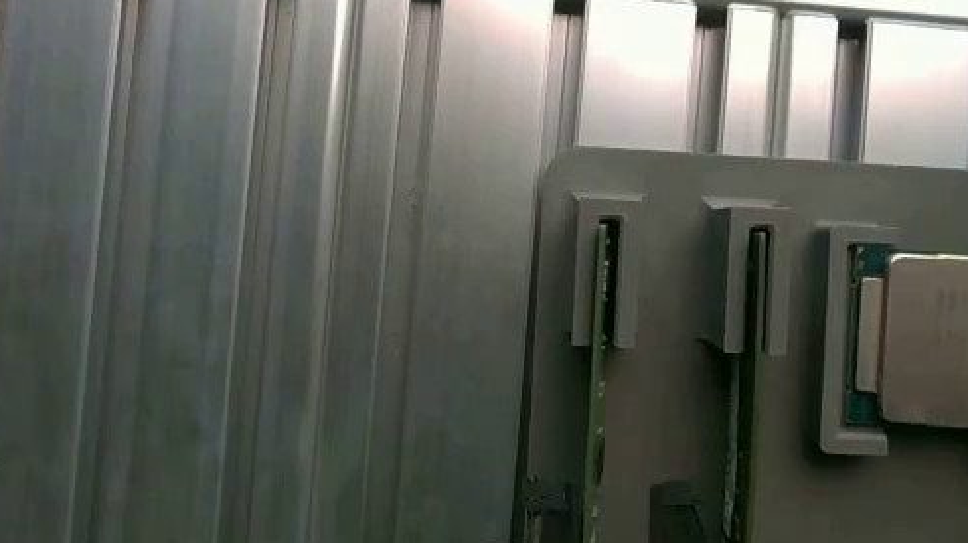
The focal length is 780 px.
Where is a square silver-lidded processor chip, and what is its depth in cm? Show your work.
Pixel: (955, 310)
Opposite edges: (951, 427), (961, 258)
Size in pixels = √((961 - 951)² + (427 - 258)²) = 169 px
Real size ≈ 4.2 cm
Distance = focal length · real size / size in pixels = 780 · 4.2 / 169 = 19.4 cm
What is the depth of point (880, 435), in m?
0.197
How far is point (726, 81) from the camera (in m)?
0.216
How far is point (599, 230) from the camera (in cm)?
18.2
